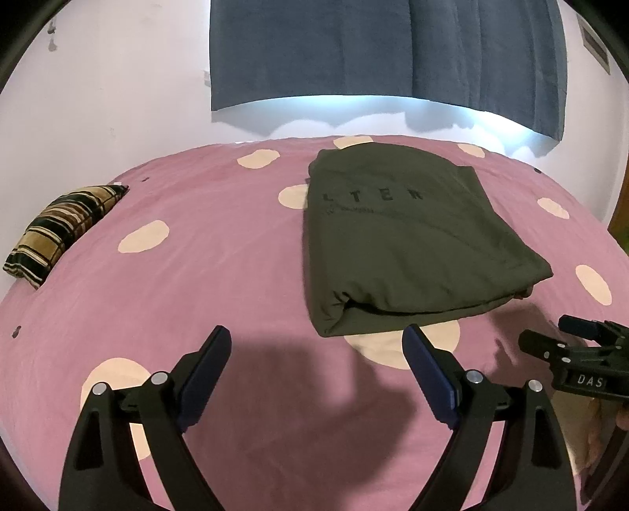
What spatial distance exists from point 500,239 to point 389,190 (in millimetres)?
138

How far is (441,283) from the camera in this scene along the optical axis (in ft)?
0.593

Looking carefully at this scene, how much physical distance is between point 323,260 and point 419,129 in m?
0.836

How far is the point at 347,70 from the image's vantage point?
22.63 inches

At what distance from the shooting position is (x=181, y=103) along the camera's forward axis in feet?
2.293

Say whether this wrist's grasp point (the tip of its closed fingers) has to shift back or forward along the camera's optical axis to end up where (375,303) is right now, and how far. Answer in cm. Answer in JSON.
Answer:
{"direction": "forward", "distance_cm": 5.0}

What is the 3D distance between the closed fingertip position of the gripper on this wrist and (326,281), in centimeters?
6.0

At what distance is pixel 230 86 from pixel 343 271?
818 mm

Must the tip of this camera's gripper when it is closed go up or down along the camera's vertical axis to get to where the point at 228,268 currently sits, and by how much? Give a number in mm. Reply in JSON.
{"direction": "up", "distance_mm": 31}

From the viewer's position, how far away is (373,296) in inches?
7.06

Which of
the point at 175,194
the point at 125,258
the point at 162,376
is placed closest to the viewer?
the point at 162,376

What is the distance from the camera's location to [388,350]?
179mm

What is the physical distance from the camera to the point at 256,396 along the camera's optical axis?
15.6cm

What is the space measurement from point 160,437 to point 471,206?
0.321m

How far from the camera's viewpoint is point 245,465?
0.115 metres

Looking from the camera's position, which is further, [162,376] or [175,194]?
[175,194]

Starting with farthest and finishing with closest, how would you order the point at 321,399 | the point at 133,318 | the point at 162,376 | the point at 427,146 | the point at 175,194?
the point at 427,146 → the point at 175,194 → the point at 133,318 → the point at 321,399 → the point at 162,376

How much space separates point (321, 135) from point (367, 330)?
31.60 inches

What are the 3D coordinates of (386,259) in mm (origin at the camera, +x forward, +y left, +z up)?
(190, -57, 4)

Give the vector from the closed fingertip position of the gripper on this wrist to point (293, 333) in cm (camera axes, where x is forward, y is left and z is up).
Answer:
(6.7, 1.8, -2.2)

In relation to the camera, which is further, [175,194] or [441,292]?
[175,194]

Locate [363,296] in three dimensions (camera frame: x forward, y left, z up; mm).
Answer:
(179, -36, -24)

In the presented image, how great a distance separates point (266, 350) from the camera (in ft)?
0.609

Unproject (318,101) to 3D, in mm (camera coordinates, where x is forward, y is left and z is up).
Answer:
(718, -11, 573)

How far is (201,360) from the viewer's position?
8.0 centimetres

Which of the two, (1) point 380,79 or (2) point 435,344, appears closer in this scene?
(2) point 435,344

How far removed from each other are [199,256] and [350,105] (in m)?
0.757
